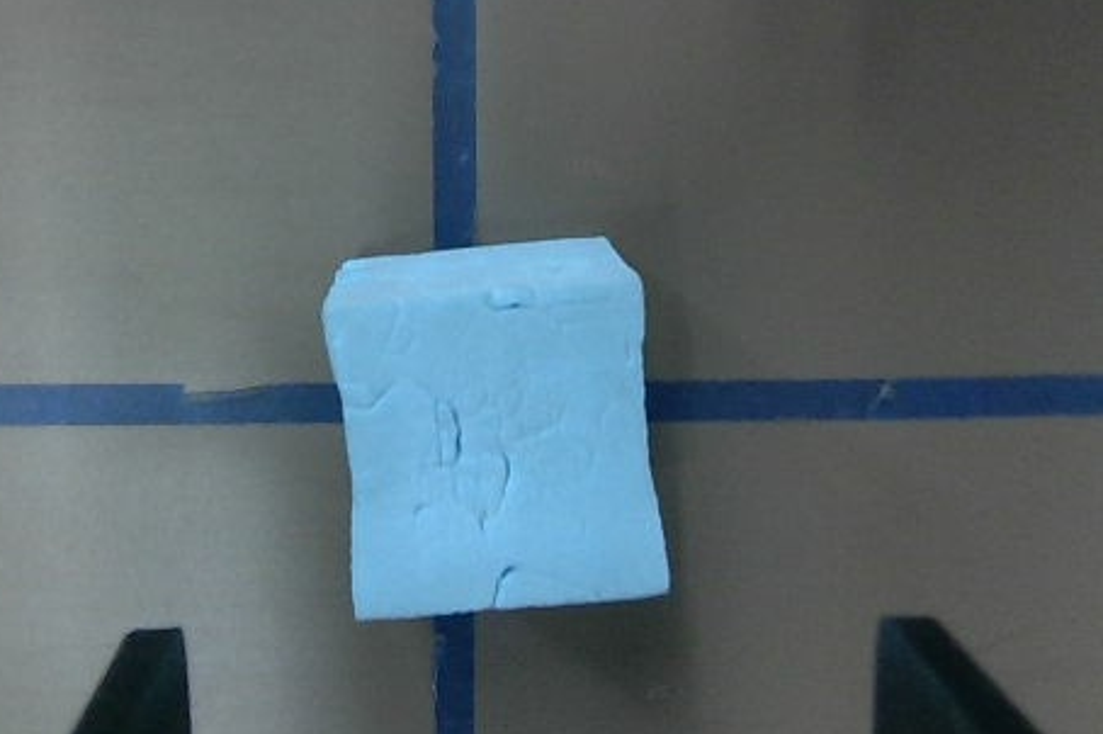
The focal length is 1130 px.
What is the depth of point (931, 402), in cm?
26.6
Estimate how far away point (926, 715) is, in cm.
12.8
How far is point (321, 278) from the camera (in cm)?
26.4
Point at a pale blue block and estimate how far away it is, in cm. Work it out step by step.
Location: (487, 360)
Endpoints: (349, 441), (642, 415)
Apparent span = √((642 - 349)² + (441 - 415)²) = 294 px
Actual span ≈ 5.4 cm
Distance = focal length · actual span / apparent span = 1130 · 5.4 / 294 = 20.8 cm
